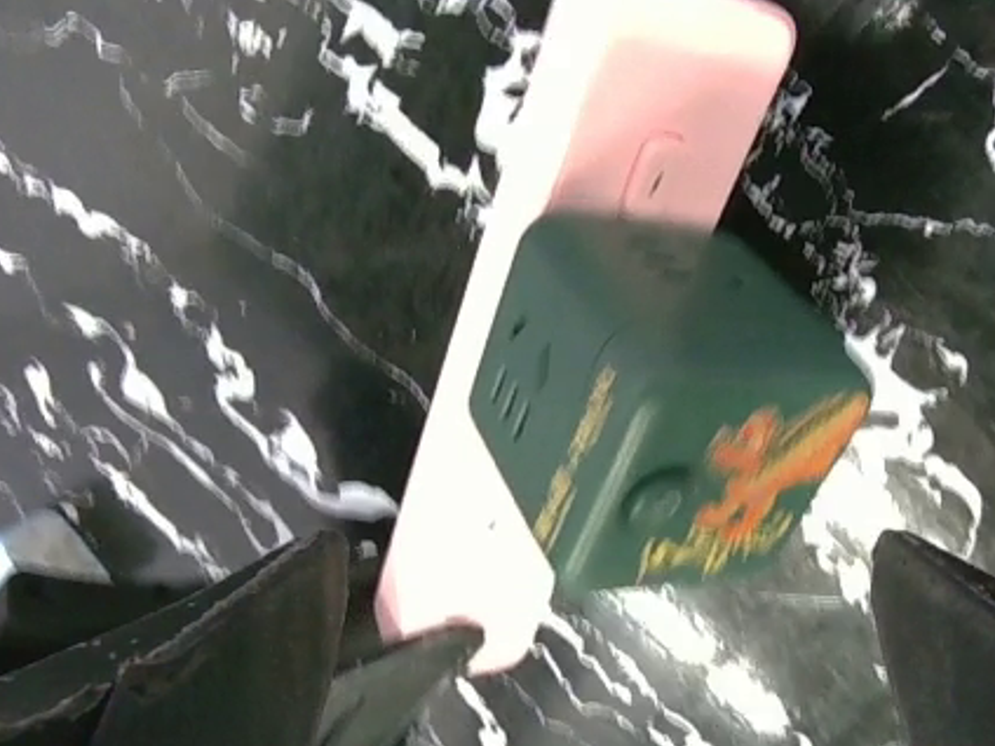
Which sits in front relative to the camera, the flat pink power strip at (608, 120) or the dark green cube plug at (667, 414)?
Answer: The dark green cube plug
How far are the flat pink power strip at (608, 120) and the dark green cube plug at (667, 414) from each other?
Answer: 6.1 centimetres
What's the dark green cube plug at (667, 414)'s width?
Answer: 7.1 centimetres
